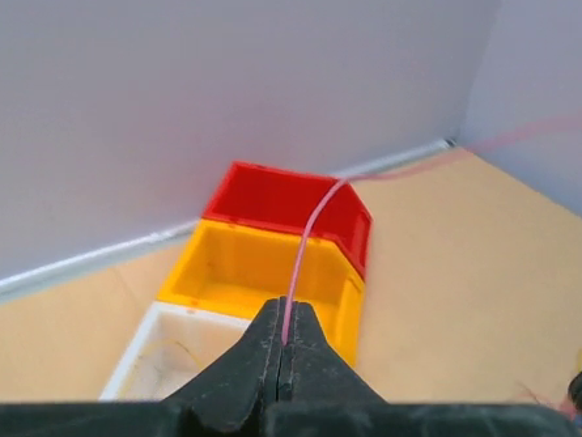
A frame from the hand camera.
Which of the two, pixel (514, 117) or pixel (149, 271), is further from the camera? -> Pixel (514, 117).
Camera-to-pixel (437, 45) range? -> ~0.746 metres.
Is pixel (16, 325) farther from the camera than pixel (86, 246)? Answer yes or no. -> No.
pixel (393, 177) further than 1 metre from cam
Answer yes or no. -> No.
